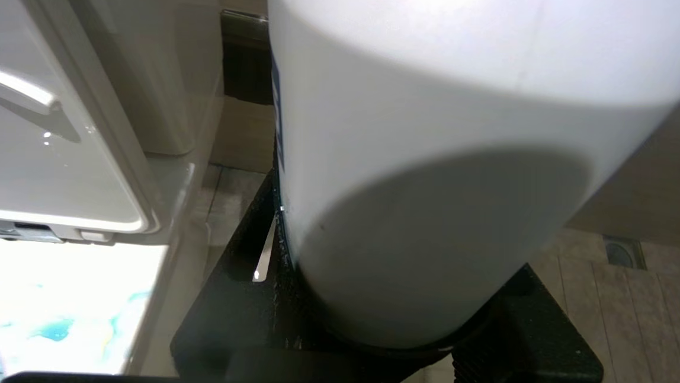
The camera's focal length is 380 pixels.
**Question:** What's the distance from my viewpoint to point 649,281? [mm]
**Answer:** 899 millimetres

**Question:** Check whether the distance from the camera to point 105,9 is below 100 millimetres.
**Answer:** No

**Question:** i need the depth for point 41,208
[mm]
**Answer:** 296 millimetres

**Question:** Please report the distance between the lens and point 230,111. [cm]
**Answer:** 70.8 centimetres

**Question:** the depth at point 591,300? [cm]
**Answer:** 84.6 centimetres

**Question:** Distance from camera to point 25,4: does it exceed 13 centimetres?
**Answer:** Yes

